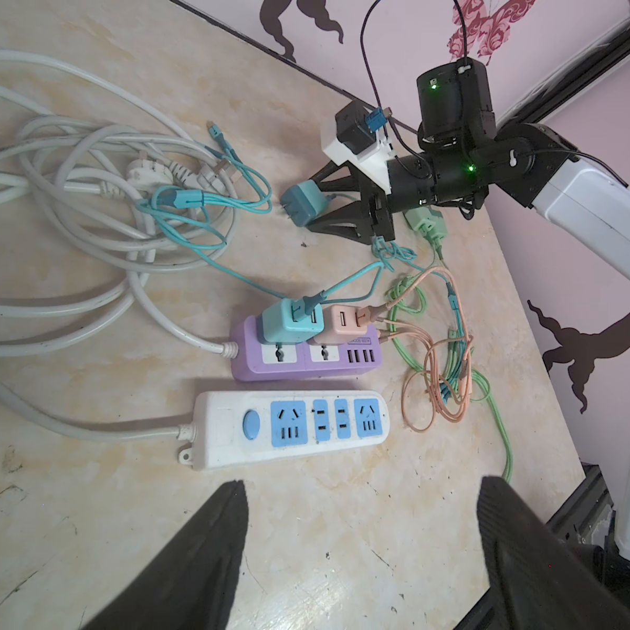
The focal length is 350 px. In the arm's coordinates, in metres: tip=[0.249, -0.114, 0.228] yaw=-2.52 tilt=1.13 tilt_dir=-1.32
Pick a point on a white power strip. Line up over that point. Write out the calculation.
White power strip: pixel (251, 427)
Spot straight below the gripper: (161, 518)
Offset right in the image ≈ 0.042 m
Offset up in the image ≈ 0.057 m
Image right, in the arm's axes = (cos(yaw), sin(yaw)) = (cos(-2.52), sin(-2.52)) = (-0.813, -0.582)
Image up, in the arm's axes = (-sin(yaw), cos(yaw)) = (0.582, -0.813)
Move = offset right * image right + offset up * image up = 0.042 * (-0.813, -0.582) + 0.057 * (0.582, -0.813) = (-0.001, -0.071) m
New position = tip + move = (0.249, -0.114) + (-0.001, -0.071) = (0.248, -0.185) m
Length of the move = sqrt((-0.001)^2 + (-0.071)^2) = 0.071 m
Lined up before moving (within 0.02 m)? 0.071 >= 0.02, so no
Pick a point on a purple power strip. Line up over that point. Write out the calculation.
Purple power strip: pixel (265, 361)
Spot straight below the gripper: (161, 518)
Offset right in the image ≈ 0.047 m
Offset up in the image ≈ 0.108 m
Image right, in the arm's axes = (cos(yaw), sin(yaw)) = (cos(-2.52), sin(-2.52)) = (-0.813, -0.582)
Image up, in the arm's axes = (-sin(yaw), cos(yaw)) = (0.582, -0.813)
Move = offset right * image right + offset up * image up = 0.047 * (-0.813, -0.582) + 0.108 * (0.582, -0.813) = (0.025, -0.115) m
New position = tip + move = (0.249, -0.114) + (0.025, -0.115) = (0.274, -0.229) m
Length of the move = sqrt(0.025^2 + (-0.115)^2) = 0.118 m
Lined up before moving (within 0.02 m)? 0.118 >= 0.02, so no
